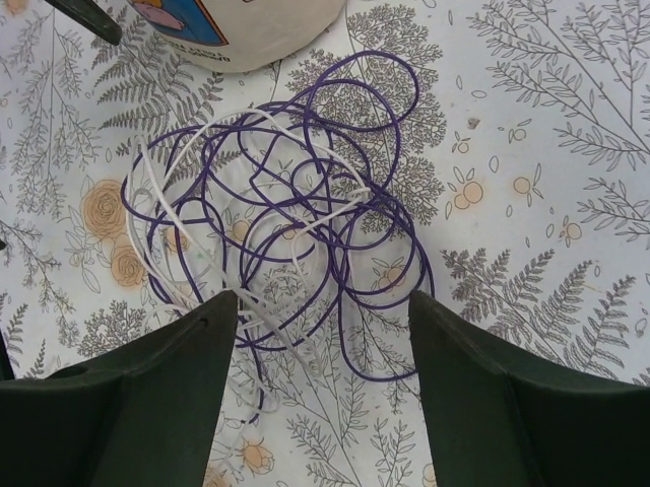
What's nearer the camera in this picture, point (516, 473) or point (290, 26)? Point (516, 473)
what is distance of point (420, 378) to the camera 12.9 centimeters
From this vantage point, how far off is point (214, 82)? 24.8 centimeters
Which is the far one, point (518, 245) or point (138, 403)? Point (518, 245)
